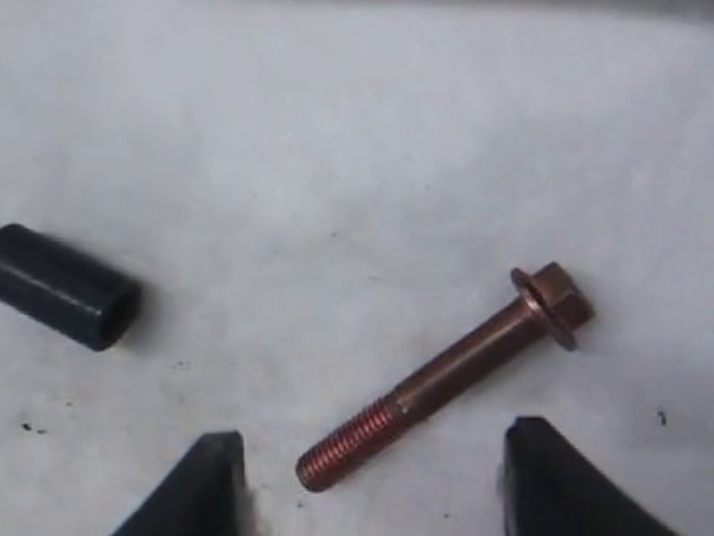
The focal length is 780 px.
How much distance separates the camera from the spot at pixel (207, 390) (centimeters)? Approximately 18.0 cm
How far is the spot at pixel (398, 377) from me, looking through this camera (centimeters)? Approximately 17.3 cm
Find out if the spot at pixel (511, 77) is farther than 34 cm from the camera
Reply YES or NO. NO
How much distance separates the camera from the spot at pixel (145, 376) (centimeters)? Approximately 18.2 cm
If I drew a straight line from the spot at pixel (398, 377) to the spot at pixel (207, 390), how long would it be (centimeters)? Approximately 4.4 cm
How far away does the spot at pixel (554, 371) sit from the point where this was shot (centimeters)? Approximately 16.8 cm
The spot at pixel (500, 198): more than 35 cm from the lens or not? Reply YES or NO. NO
